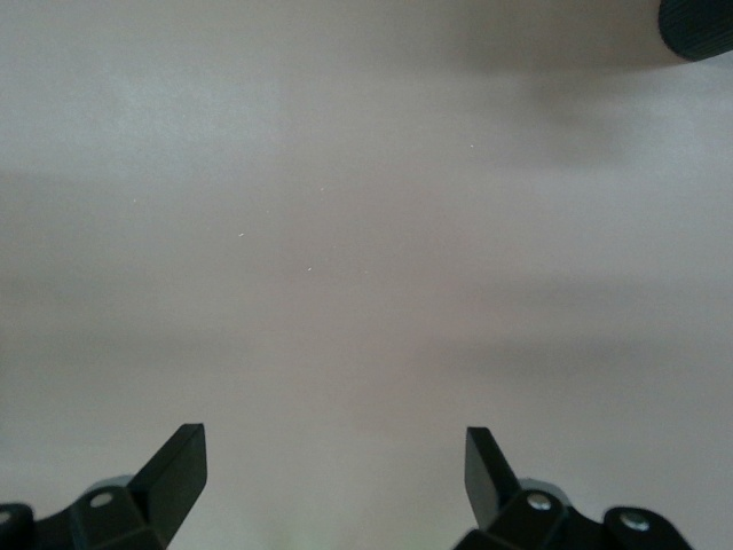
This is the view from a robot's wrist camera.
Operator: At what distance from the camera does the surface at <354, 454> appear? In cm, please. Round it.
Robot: Roughly 58 centimetres from the viewpoint.
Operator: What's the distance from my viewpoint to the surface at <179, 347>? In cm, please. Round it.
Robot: Maybe 55 centimetres.
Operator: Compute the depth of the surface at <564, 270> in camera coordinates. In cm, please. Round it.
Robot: Roughly 52 centimetres from the viewpoint.
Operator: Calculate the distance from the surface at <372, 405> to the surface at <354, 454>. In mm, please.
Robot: It comes to 75 millimetres.
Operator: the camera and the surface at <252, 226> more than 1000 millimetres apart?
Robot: No.
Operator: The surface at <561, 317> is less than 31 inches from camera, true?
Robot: Yes.
